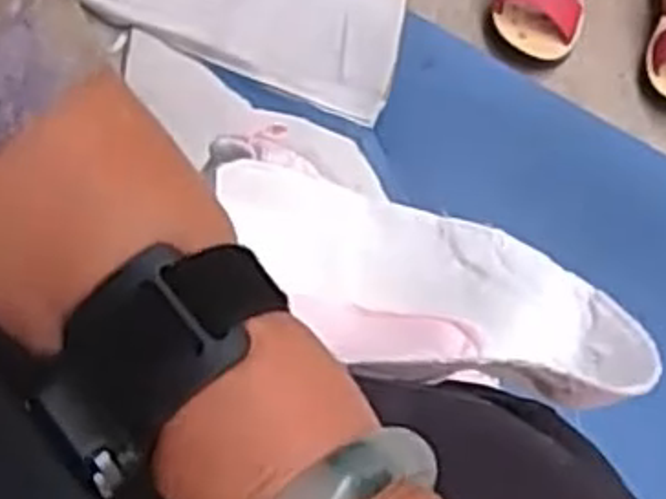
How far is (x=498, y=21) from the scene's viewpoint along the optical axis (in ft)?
3.442

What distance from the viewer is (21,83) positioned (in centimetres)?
26.5

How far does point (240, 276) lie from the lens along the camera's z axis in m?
0.270

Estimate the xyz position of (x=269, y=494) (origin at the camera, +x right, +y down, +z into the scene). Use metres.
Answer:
(-0.014, 0.055, 0.246)

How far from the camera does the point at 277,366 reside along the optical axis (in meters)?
0.260

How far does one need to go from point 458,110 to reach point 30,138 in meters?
0.746

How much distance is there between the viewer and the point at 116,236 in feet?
0.863

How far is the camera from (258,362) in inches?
10.10

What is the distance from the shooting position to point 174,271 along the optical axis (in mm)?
258

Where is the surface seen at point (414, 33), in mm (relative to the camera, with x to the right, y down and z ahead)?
(76, -203, 1009)

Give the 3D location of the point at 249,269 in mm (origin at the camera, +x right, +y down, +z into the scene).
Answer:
(-21, 5, 276)

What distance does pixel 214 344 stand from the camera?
0.826ft

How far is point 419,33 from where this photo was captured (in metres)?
1.008
